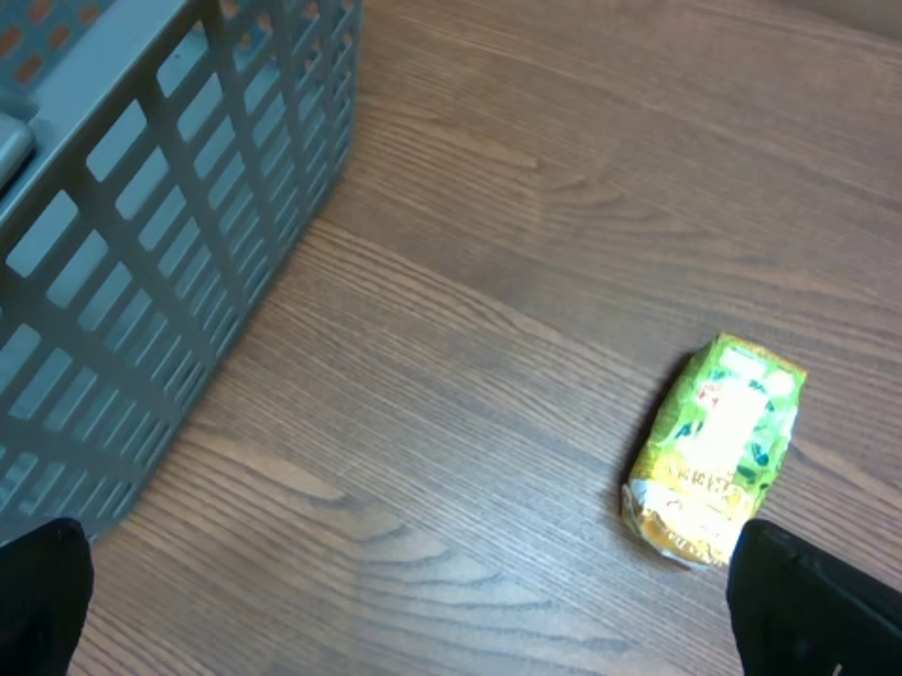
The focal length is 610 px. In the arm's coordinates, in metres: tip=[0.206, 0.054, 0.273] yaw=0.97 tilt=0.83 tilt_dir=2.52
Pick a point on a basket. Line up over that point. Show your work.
Basket: at (64, 241)
Spot straight below the gripper: (382, 572)
Offset right in the picture ~ -0.096 m
Offset up in the picture ~ 0.087 m
Picture right, in the arm's axes = (cos(yaw), sin(yaw)) = (cos(0.97), sin(0.97)) = (0.565, 0.825)
Picture up, in the arm's axes = (-sin(yaw), cos(yaw)) = (-0.825, 0.565)
Move = offset right * picture right + offset up * picture up = -0.096 * (0.565, 0.825) + 0.087 * (-0.825, 0.565) = (-0.126, -0.030) m
Goal = tip + move = (0.206, 0.054) + (-0.126, -0.030) = (0.080, 0.024) m
Length of the move = sqrt((-0.126)**2 + (-0.030)**2) = 0.130 m
Lined up before the move (within 0.02 m)? 0.130 >= 0.02, so no
